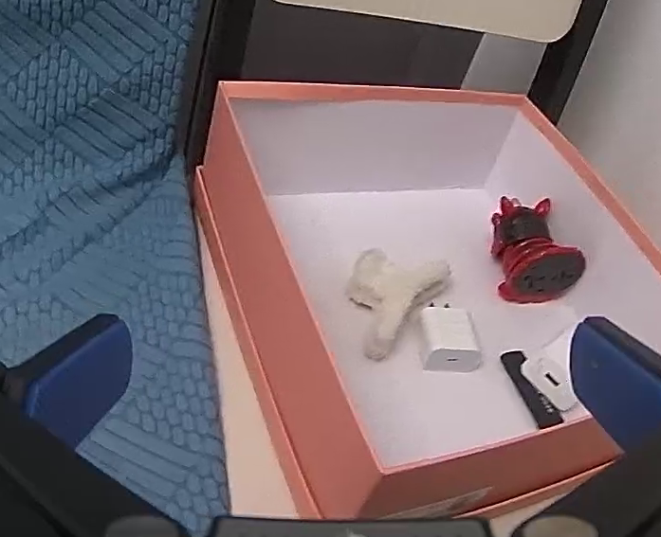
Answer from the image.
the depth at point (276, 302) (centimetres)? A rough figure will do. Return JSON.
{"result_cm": 45}
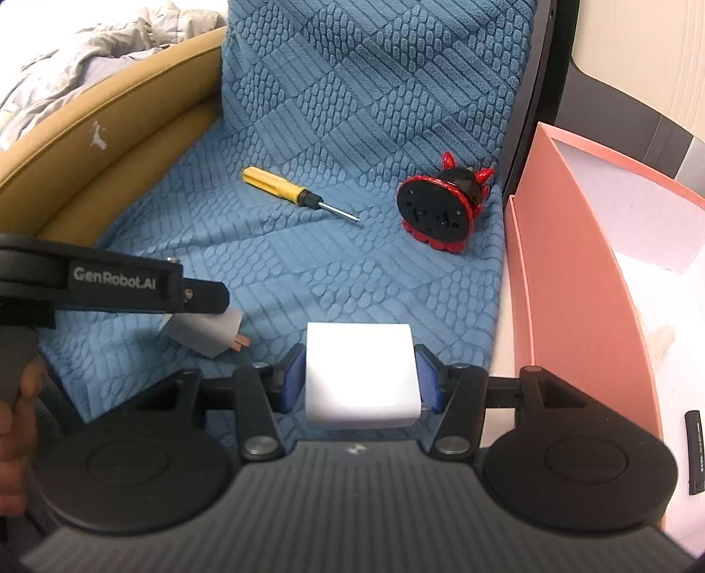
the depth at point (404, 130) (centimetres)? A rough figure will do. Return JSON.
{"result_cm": 29}
